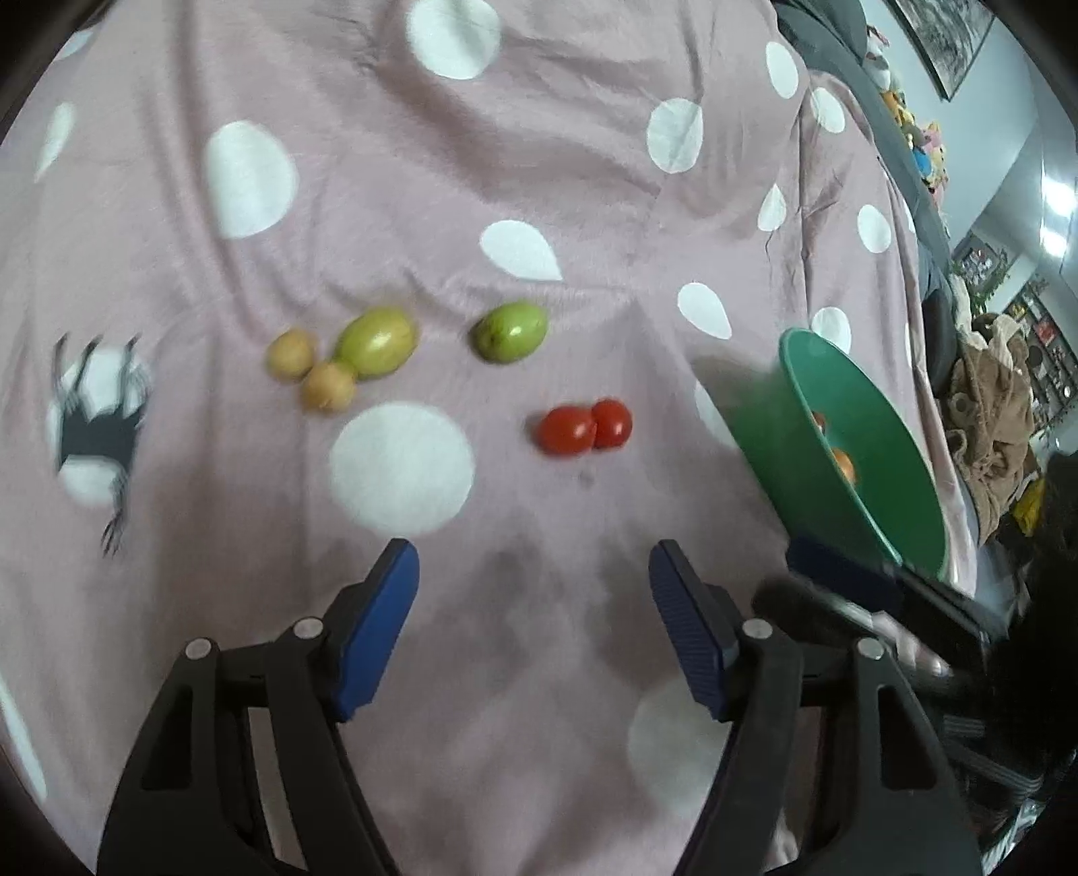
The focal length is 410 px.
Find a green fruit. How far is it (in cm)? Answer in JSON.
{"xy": [509, 332], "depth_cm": 22.4}
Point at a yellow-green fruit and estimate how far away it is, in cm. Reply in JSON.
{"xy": [378, 341], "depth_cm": 18.9}
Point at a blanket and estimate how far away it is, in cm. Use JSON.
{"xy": [540, 169], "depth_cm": 25.1}
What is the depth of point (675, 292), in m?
0.368
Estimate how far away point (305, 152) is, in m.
0.165
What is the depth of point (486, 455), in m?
0.201
